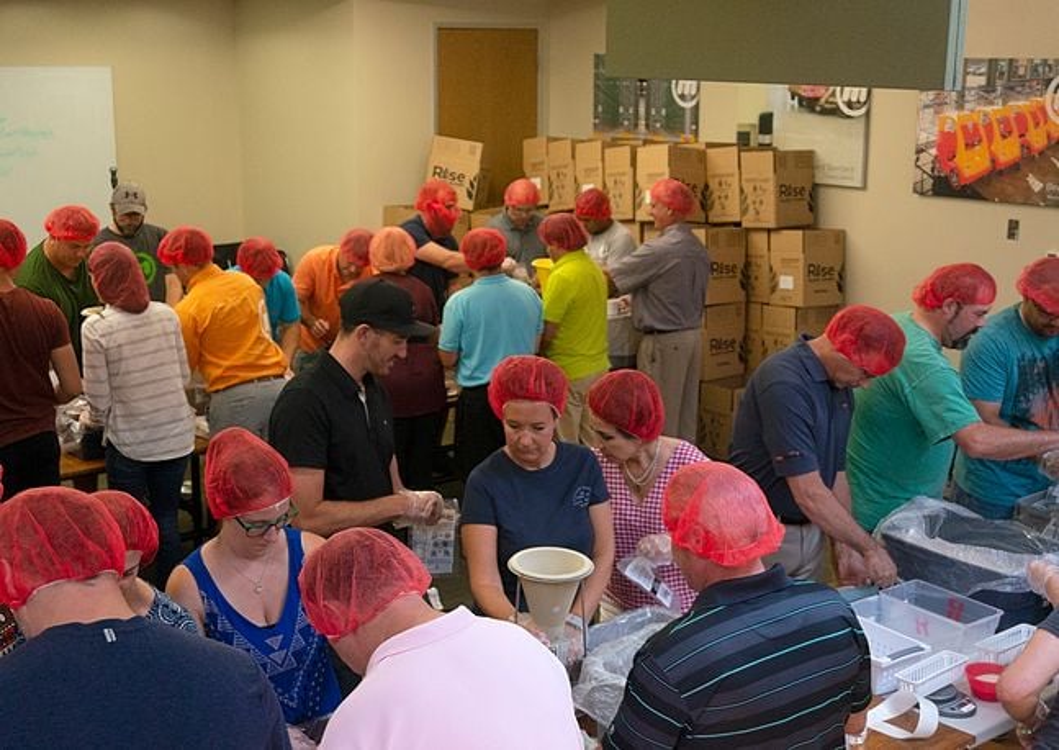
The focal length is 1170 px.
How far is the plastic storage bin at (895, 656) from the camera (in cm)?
282.0
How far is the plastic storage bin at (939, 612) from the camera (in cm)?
304.9
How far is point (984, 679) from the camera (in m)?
2.773
